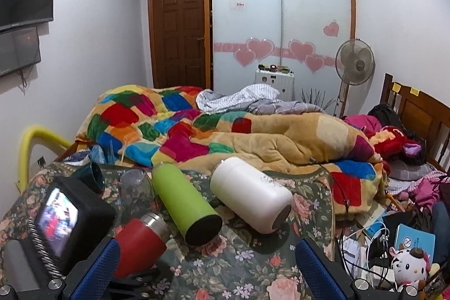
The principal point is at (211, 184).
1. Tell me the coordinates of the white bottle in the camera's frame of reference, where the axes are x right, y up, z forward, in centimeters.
(8.1, -2.9, 30.5)
